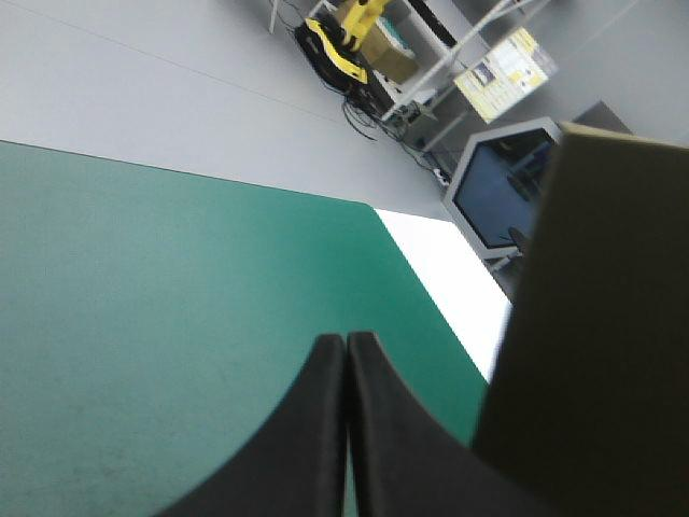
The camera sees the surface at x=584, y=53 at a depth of 395 centimeters.
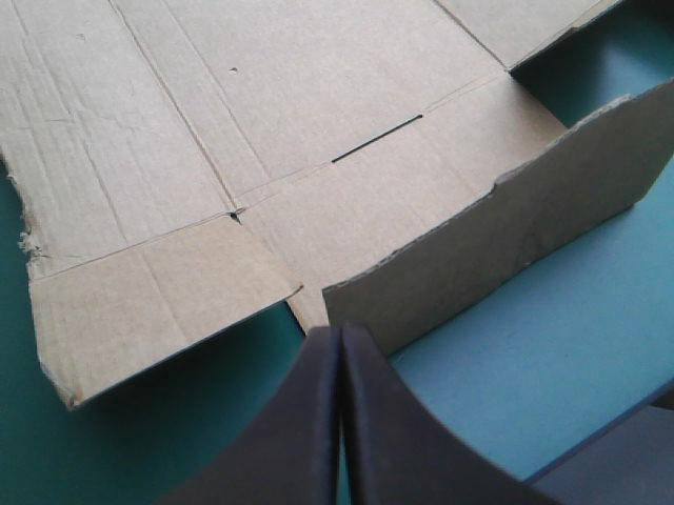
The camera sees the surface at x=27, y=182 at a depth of 29 centimeters.
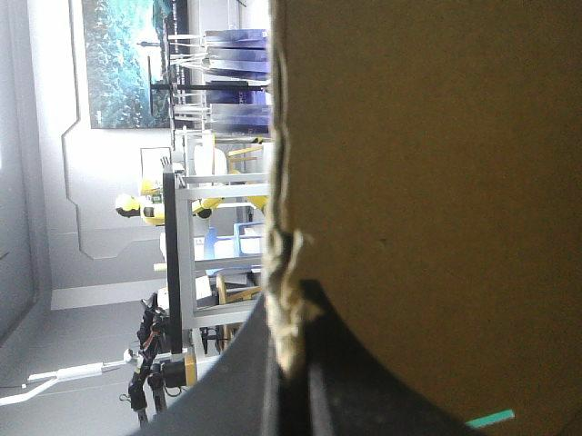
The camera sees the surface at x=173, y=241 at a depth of 186 centimeters.
